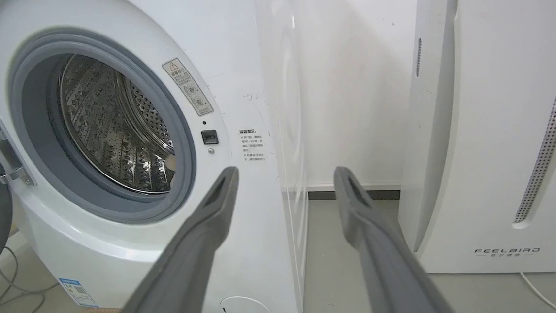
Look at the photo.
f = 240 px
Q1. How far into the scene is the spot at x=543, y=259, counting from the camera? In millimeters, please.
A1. Somewhere near 523 mm.

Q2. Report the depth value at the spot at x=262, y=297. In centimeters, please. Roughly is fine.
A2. Somewhere near 48 cm.

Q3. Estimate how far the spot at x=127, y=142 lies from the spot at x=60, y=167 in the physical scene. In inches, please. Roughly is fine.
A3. About 8 in apart.

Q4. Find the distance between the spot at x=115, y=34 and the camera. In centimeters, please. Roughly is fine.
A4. About 32 cm.

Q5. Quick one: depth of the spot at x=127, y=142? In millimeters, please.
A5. Its depth is about 652 mm.

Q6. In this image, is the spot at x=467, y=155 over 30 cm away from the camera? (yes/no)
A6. yes

